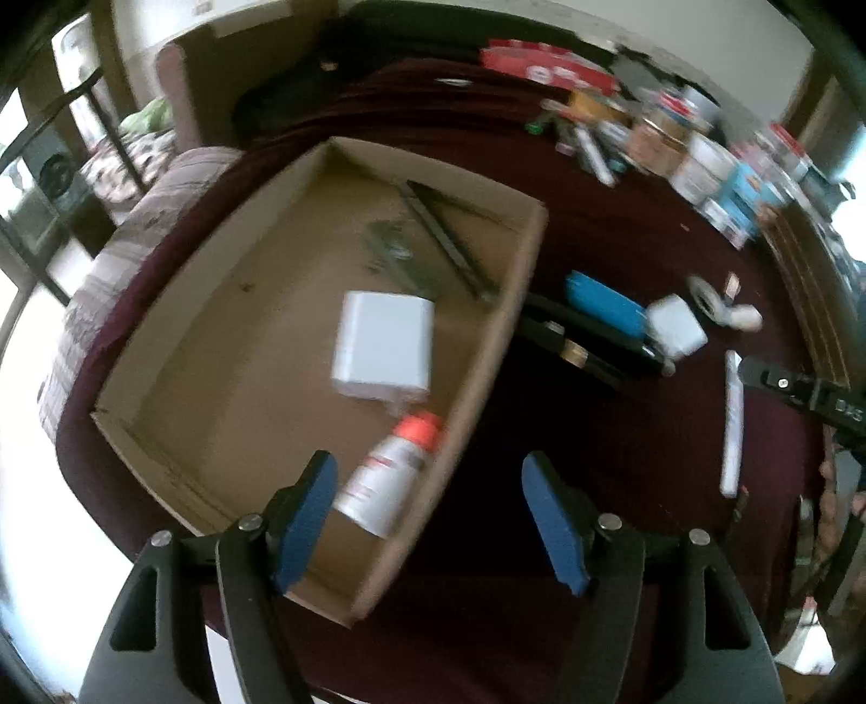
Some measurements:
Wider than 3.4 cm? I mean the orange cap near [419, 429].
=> No.
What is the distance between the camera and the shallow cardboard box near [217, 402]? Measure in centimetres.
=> It's 18.6 cm away.
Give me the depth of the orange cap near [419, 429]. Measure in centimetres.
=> It's roughly 17.4 cm from the lens.
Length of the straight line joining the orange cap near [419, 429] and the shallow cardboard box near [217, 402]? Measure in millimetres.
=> 135 mm
